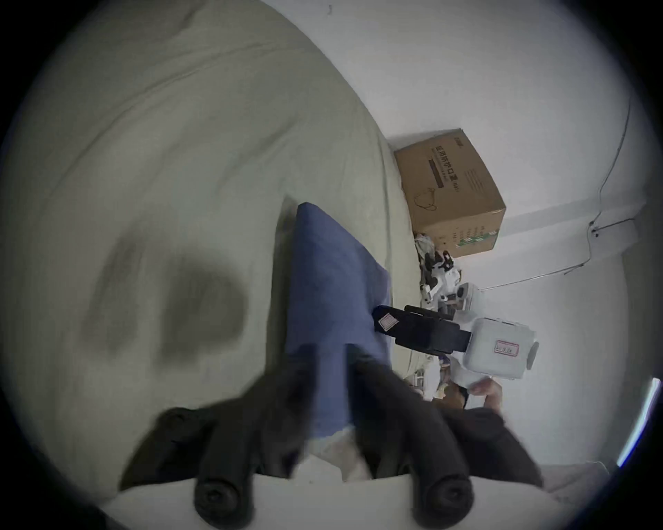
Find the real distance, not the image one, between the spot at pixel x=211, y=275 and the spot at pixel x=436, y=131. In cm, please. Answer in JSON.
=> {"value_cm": 133.8}
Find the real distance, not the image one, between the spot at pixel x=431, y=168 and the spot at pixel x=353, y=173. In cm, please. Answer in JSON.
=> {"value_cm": 82.8}
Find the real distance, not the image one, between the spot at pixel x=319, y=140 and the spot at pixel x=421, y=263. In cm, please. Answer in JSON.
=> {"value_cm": 78.1}
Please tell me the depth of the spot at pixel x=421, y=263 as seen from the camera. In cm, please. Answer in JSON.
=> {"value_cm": 88.2}
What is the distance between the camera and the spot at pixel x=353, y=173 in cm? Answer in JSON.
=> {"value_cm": 35.6}
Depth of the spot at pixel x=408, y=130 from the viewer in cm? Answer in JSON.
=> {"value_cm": 91.9}
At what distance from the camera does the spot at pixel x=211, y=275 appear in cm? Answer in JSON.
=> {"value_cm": 11.2}
